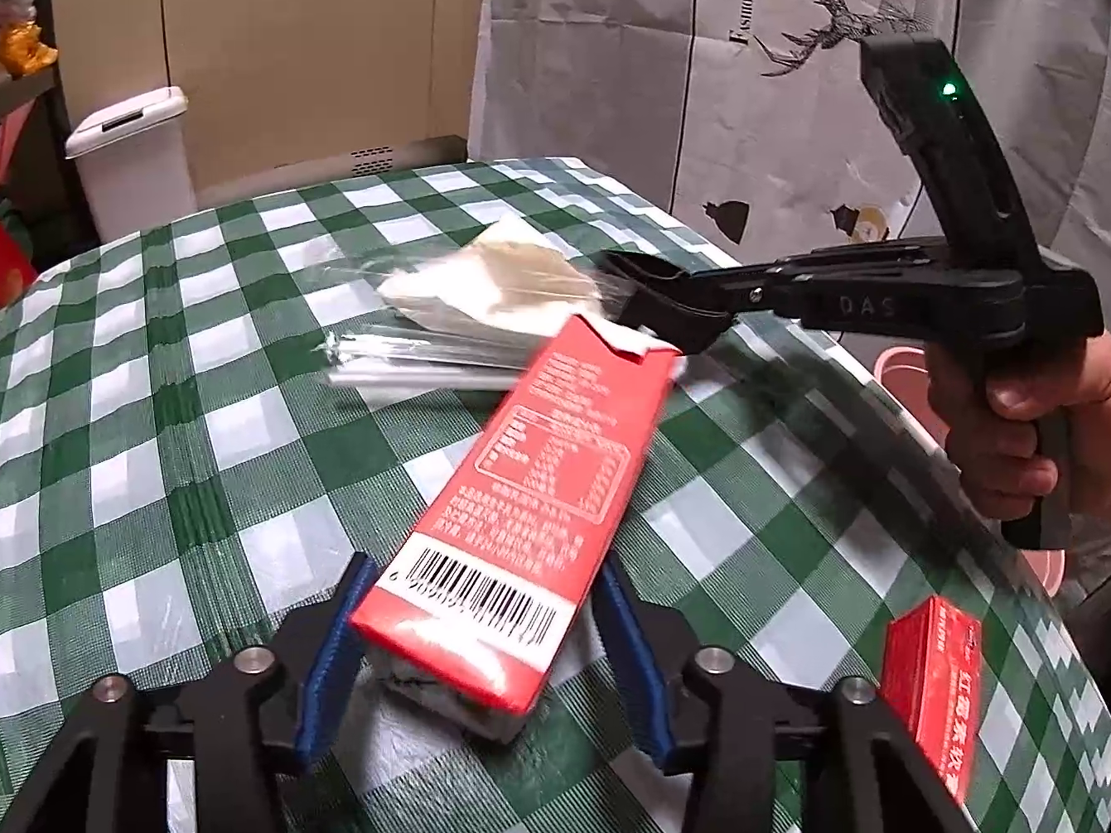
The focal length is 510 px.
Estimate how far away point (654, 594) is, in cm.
14.6
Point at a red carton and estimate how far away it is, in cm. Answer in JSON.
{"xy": [479, 598], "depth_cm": 9.2}
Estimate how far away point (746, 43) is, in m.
0.398
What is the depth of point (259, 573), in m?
0.139
